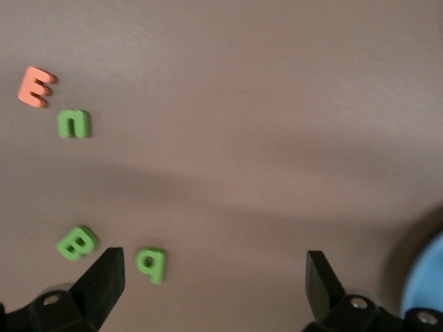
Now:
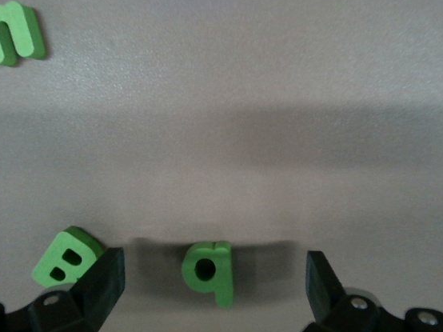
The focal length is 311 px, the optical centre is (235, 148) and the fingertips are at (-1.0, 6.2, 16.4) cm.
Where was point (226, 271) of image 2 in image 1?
[159, 265]
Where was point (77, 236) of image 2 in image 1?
[84, 230]
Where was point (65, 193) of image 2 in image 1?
[82, 206]
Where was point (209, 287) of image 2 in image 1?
[149, 271]
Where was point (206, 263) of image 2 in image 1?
[150, 259]
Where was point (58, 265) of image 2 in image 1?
[72, 244]
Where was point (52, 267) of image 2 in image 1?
[68, 245]
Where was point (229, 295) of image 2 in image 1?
[159, 277]
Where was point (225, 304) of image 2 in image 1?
[156, 281]
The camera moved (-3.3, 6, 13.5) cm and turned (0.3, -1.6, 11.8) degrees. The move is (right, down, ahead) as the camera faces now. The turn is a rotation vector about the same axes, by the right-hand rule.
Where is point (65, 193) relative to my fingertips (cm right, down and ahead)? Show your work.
Match in image 1: (82, 206)
Lens distortion: small
With the camera's turn undone = (82, 206) rotated by (-0.3, 1.6, -11.8) degrees = (107, 236)
Parallax in y = 236 - 193 = 43 px
Pixels from centre = 236 - 148 = 88 px
Depth = (focal length * move down - pixels from centre * move ahead) / parallax = (311 * 6 - 88 * 13.5) / 43 = (1866 - 1188) / 43 = 678 / 43 = 15.8 cm
Right of the camera = (x - centre x) * depth / focal length = (65 - 235) * 15.8 / 311 = -8.6 cm
Down from the camera = (y - centre y) * depth / focal length = (193 - 148) * 15.8 / 311 = 2.3 cm
Offset = (right, down, depth) - fingertips = (-8.6, 2.3, 15.8) - (-1.0, 6.2, 16.4) = (-7.6, -3.9, -0.6) cm
Between the fingers? no
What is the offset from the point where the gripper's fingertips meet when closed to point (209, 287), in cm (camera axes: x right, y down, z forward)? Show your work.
Match in image 1: (149, 271)
Lens distortion: small
With the camera's turn undone = (149, 271) rotated by (-0.3, 1.6, -11.8) degrees = (185, 286)
Parallax in x = 185 - 209 = -24 px
Pixels from centre = 185 - 235 = -50 px
Depth = (focal length * move right - pixels from centre * move ahead) / parallax = (311 * (-3.3) - (-50) * 13.5) / (-24) = (-1026.3 - (-675)) / (-24) = -351.3 / (-24) = 14.6 cm
Right of the camera = (x - centre x) * depth / focal length = (209 - 235) * 14.6 / 311 = -1.2 cm
Down from the camera = (y - centre y) * depth / focal length = (287 - 148) * 14.6 / 311 = 6.5 cm
Offset = (right, down, depth) - fingertips = (-1.2, 6.5, 14.6) - (-1.0, 6.2, 16.4) = (-0.2, 0.3, -1.8) cm
Between the fingers? yes
